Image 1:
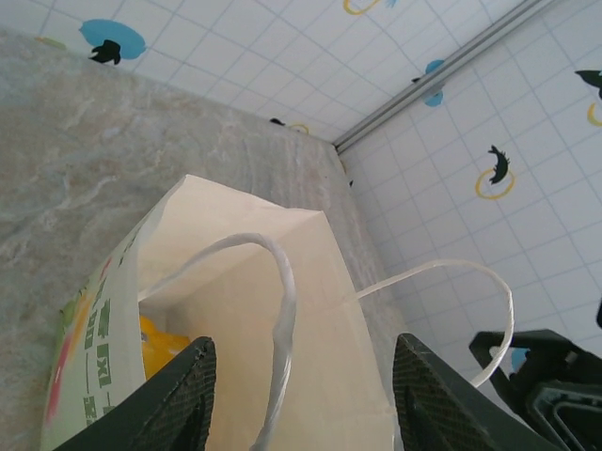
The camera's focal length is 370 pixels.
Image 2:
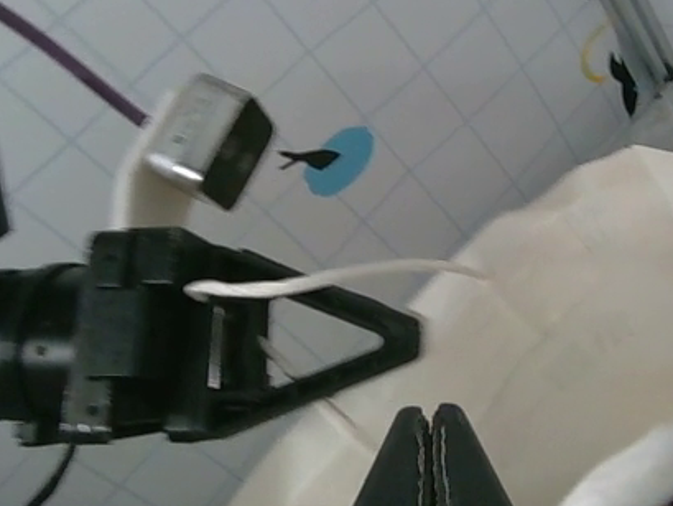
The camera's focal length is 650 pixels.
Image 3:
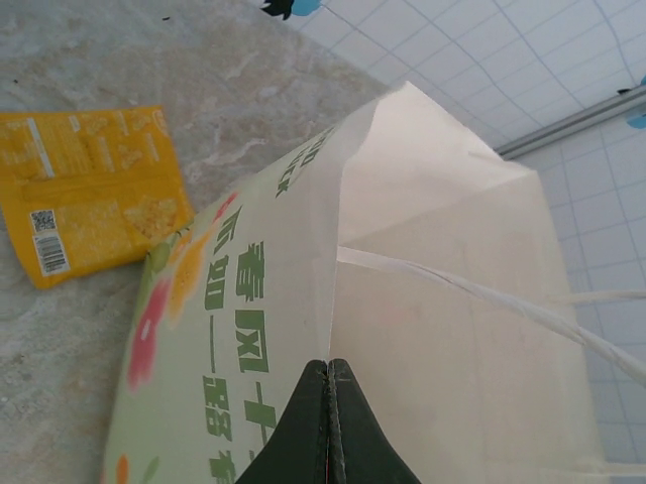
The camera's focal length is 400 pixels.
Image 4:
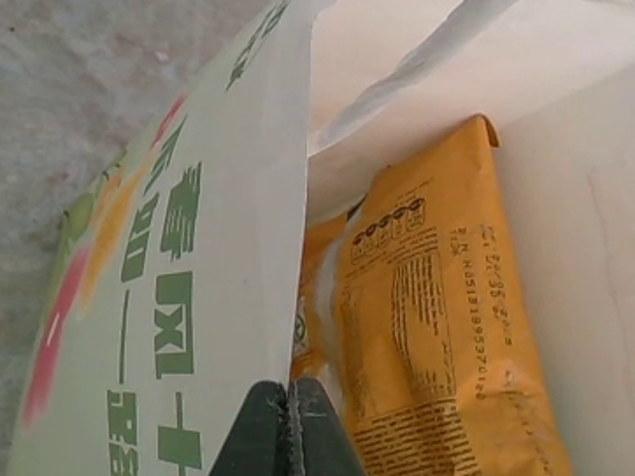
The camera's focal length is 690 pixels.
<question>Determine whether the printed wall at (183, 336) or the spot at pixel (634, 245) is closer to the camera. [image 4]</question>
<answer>printed wall at (183, 336)</answer>
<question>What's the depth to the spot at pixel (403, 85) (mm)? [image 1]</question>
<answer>890</answer>
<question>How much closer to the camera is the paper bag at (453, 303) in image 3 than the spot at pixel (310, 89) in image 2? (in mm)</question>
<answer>348</answer>
